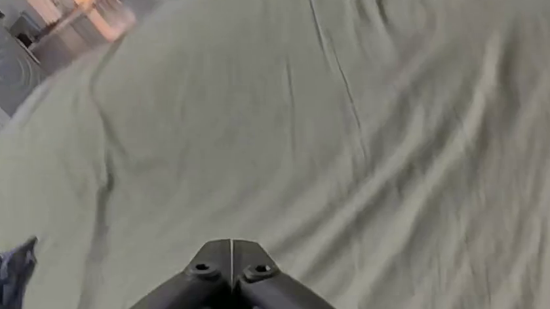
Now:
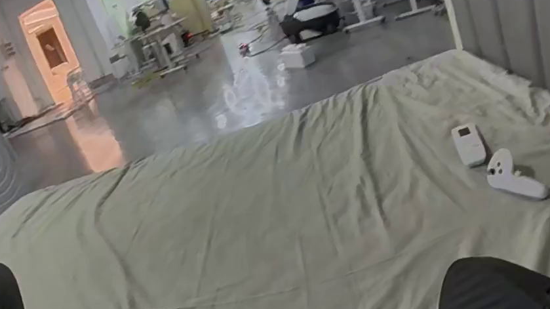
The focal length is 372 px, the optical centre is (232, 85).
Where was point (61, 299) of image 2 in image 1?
[50, 175]
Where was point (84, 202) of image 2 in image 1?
[83, 75]
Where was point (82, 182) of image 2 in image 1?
[84, 59]
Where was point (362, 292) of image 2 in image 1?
[360, 113]
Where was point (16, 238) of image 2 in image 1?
[22, 129]
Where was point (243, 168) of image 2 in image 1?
[234, 2]
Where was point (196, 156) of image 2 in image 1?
[188, 3]
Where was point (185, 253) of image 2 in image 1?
[166, 99]
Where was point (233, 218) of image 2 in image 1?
[218, 52]
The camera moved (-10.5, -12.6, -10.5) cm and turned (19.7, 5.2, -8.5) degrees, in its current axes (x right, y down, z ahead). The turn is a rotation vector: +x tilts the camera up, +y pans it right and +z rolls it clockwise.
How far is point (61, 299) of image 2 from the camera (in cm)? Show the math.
In image 1: (50, 175)
Lens distortion: too large to triangulate
Estimated depth ≈ 68.7 cm
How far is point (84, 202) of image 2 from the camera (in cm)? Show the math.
In image 1: (83, 75)
Lens distortion: too large to triangulate
Estimated depth ≈ 117.1 cm
